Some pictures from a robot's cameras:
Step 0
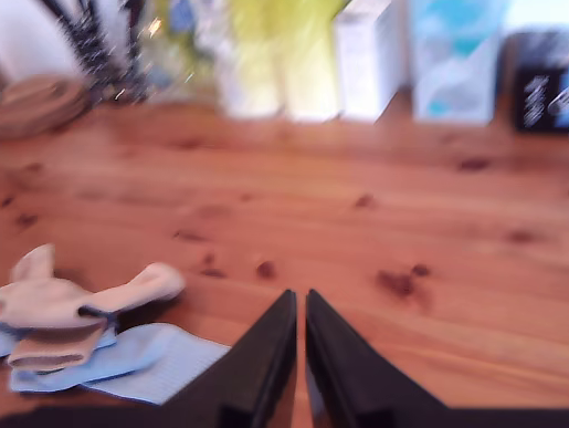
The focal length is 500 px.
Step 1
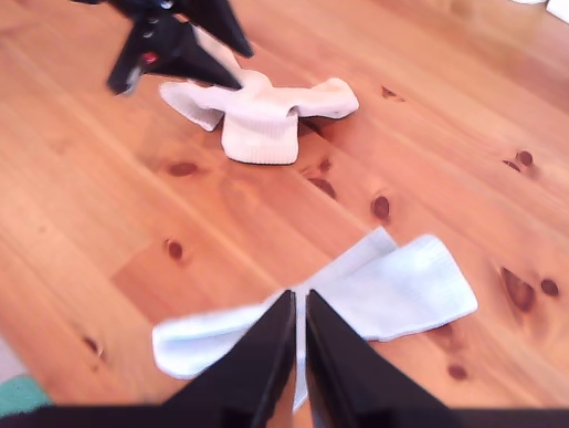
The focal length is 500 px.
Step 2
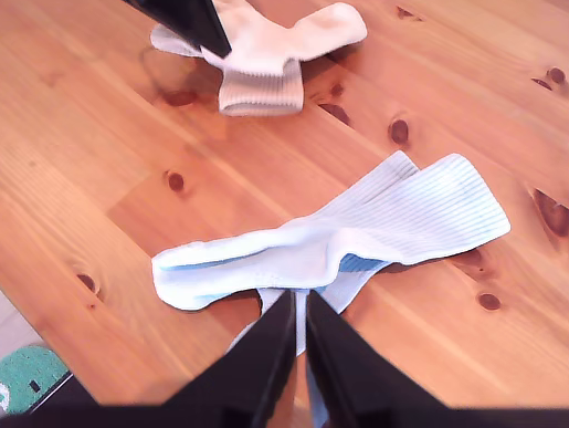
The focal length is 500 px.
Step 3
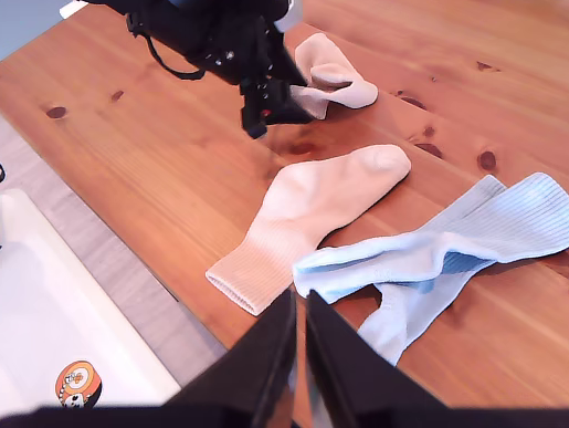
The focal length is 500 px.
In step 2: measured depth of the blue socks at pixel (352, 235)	31.2 centimeters
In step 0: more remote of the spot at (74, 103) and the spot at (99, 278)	the spot at (74, 103)
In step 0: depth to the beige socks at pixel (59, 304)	41.8 centimeters
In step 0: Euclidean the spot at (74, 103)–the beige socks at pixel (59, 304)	60.1 centimeters
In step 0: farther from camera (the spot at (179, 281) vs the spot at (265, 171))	the spot at (265, 171)
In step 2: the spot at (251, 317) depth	34.2 centimeters
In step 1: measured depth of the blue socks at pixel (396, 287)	39.8 centimeters
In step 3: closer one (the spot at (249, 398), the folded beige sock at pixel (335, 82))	the spot at (249, 398)
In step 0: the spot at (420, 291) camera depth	44.3 centimeters
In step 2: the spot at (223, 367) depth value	9.1 centimeters
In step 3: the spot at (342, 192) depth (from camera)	48.2 centimeters
